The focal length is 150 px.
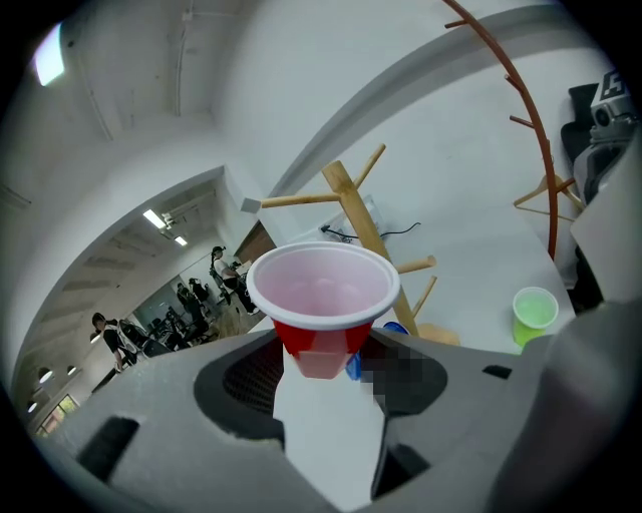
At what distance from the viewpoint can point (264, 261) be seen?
0.259 feet

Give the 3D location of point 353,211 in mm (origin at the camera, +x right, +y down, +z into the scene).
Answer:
(31, -40, 134)

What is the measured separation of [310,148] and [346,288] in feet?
3.784

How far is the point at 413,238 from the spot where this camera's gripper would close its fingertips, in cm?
67.8

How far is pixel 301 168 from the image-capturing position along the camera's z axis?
1.199 meters

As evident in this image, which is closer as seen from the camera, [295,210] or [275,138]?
[275,138]

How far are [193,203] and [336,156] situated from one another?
3.763m

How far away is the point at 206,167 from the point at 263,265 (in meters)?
2.058

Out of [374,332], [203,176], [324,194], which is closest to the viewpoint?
[374,332]

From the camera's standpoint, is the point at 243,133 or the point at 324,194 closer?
the point at 324,194

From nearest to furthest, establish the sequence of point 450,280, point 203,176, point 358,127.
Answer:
1. point 450,280
2. point 358,127
3. point 203,176

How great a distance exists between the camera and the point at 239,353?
0.055 meters

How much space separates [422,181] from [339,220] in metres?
0.538

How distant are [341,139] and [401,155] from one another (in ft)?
1.322

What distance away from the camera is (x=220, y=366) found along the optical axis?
0.044 m

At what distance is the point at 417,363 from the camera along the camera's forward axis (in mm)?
48

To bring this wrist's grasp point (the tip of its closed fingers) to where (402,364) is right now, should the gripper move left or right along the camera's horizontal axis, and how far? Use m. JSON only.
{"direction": "right", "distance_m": 0.029}

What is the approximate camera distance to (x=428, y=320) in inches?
10.85

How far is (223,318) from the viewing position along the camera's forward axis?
3.750 m

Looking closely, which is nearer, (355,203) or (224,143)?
(355,203)

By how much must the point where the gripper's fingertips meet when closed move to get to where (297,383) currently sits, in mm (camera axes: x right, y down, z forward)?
(-64, 264, 195)

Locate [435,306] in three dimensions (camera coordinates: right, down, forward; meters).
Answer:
(0.270, 0.120, 0.292)

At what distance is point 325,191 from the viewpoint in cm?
118.2

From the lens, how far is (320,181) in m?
1.152

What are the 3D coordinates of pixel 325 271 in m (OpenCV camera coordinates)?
(0.004, 0.010, 0.098)

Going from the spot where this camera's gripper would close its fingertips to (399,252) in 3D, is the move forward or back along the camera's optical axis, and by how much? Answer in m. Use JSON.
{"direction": "forward", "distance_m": 0.484}

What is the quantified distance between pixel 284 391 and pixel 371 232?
41.8 cm
